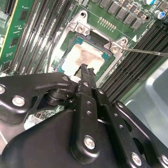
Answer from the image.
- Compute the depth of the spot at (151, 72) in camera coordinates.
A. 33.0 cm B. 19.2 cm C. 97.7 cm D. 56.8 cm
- B
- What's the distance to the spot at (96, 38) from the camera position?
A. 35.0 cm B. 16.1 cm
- B
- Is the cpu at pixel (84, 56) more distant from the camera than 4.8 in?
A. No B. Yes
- B
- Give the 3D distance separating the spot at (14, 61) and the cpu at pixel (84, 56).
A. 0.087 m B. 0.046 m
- A
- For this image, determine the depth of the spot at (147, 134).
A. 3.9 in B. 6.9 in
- A
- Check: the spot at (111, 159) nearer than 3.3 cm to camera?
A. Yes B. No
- B
